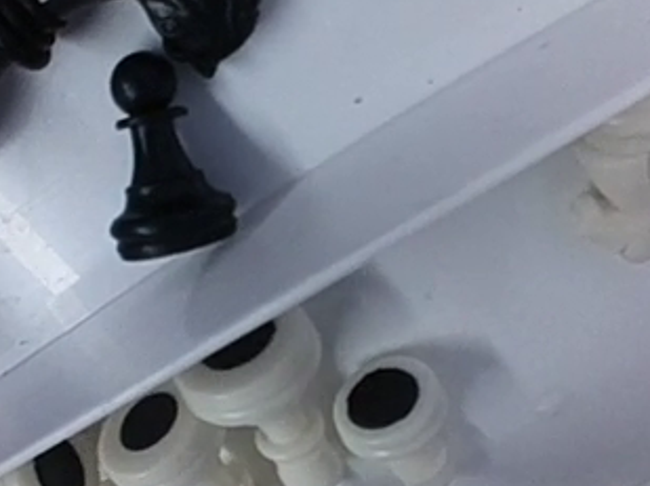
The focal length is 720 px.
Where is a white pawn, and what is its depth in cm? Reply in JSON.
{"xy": [392, 405], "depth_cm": 9.9}
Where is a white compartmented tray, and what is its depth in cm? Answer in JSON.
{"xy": [337, 188], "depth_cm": 8.0}
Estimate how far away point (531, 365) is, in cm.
10.6
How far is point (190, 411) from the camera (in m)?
0.091
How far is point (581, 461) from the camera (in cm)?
11.4
